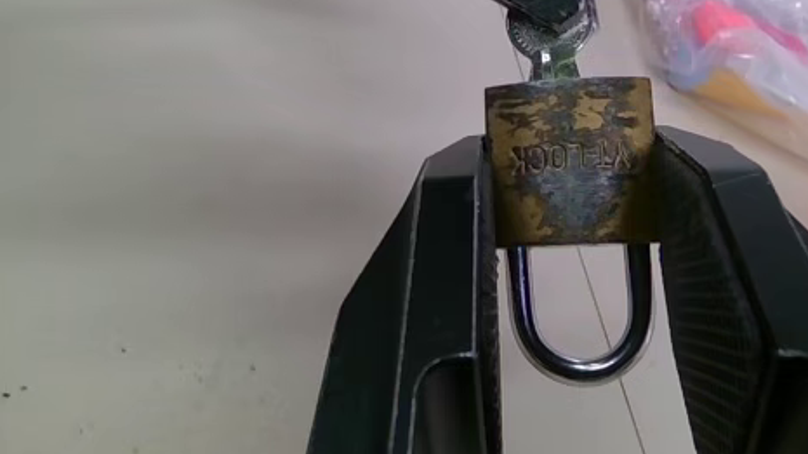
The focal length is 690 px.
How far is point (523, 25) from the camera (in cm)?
10.8
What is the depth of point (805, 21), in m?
0.503
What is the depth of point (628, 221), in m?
0.093
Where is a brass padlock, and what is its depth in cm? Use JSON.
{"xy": [570, 141], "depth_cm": 9.6}
